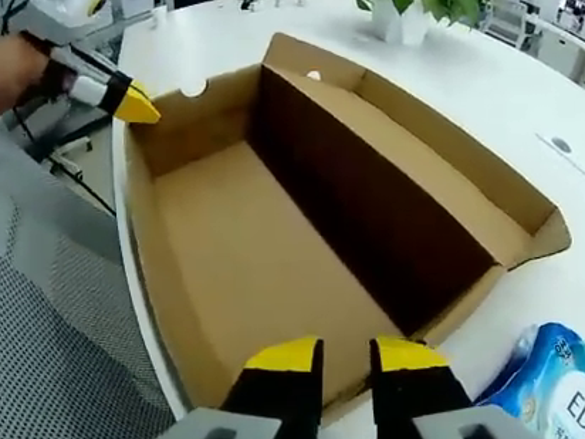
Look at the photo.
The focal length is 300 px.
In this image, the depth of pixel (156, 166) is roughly 0.307 meters.
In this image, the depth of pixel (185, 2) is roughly 1.968 meters.
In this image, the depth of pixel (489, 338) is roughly 0.177 meters.
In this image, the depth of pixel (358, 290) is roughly 0.216 meters.
